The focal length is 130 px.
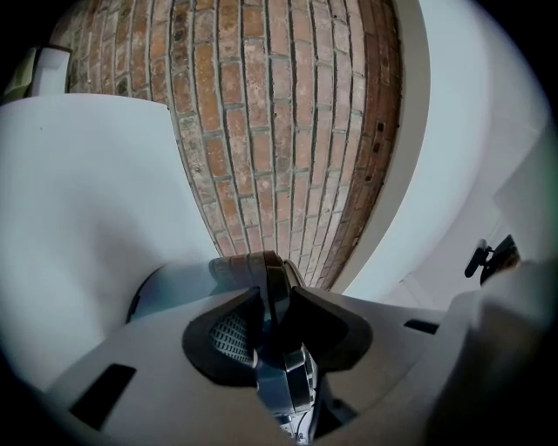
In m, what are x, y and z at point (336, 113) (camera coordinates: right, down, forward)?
(0.174, -0.303, 0.287)

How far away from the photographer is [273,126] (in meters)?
0.290

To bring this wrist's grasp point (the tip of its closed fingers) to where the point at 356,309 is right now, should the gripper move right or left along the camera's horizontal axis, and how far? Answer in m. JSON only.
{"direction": "right", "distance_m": 0.033}

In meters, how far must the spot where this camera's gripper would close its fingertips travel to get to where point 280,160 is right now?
0.325

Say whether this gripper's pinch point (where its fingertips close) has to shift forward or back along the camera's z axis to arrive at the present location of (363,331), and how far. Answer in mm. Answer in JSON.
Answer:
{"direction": "back", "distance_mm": 71}

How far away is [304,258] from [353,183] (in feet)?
1.363

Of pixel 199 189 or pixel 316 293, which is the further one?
pixel 199 189

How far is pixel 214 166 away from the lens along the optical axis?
319 millimetres

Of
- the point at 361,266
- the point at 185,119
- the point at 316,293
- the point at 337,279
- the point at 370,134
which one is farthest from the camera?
the point at 337,279

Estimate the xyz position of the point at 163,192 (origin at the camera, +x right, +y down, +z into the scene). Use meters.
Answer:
(-0.226, -0.061, 0.218)

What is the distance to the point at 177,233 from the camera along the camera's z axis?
258 millimetres

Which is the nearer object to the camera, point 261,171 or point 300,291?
point 300,291

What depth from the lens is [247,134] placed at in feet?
0.951

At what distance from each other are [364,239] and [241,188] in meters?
0.595

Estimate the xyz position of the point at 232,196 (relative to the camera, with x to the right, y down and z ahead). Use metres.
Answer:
(-0.126, -0.076, 0.381)

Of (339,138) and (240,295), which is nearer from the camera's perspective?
(240,295)

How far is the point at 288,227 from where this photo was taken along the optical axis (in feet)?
1.638

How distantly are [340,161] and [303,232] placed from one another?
11.72 inches

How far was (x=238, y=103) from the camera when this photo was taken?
241 mm

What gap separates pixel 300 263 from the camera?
2.200 feet

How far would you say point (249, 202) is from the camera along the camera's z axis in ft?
1.329

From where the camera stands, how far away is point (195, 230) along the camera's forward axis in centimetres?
35.0

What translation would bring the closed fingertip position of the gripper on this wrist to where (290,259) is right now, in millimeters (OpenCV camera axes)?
(70, 129, 516)

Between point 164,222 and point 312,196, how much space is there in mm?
421

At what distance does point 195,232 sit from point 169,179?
165 millimetres

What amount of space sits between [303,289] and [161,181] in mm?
307

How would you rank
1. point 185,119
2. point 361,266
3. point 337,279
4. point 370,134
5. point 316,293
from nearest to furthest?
point 316,293 → point 185,119 → point 370,134 → point 361,266 → point 337,279
